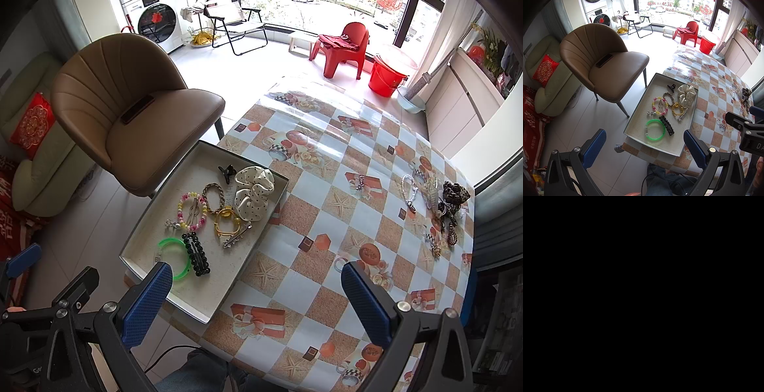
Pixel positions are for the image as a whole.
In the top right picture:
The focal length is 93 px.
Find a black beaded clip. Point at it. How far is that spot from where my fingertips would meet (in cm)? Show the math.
Where the fingertips would meet: at (644, 127), depth: about 13.1 cm
Black beaded clip: at (667, 125), depth: about 31.8 cm
Ahead = object depth - fingertip depth = 31.8 - 13.1 = 18.7 cm
Right of the fingertips: about 8.0 cm
Down from the fingertips: about 4.5 cm
Total distance = sqrt(ahead^2 + right^2 + down^2) = sqrt(18.7^2 + 8.0^2 + 4.5^2) = 20.8 cm
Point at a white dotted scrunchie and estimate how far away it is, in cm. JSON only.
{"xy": [686, 95], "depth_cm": 36.9}
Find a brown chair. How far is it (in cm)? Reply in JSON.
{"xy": [604, 64], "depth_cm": 67.2}
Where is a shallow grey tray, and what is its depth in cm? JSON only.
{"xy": [637, 111], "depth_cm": 35.7}
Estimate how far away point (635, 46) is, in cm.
149.9
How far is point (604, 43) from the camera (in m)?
0.650
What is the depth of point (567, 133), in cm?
86.1
